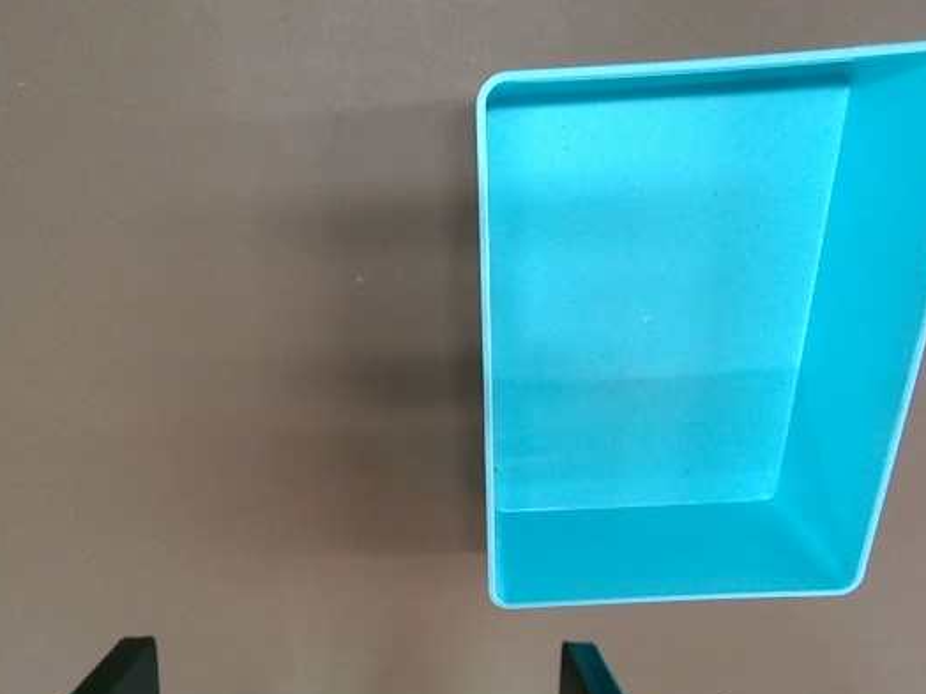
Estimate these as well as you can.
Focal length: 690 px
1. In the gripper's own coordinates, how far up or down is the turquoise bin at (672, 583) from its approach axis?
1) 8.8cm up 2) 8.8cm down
2) 8.8cm down
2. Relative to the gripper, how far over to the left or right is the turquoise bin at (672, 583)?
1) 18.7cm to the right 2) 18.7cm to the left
1) 18.7cm to the right
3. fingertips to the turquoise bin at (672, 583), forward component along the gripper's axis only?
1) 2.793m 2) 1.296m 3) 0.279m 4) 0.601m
3) 0.279m
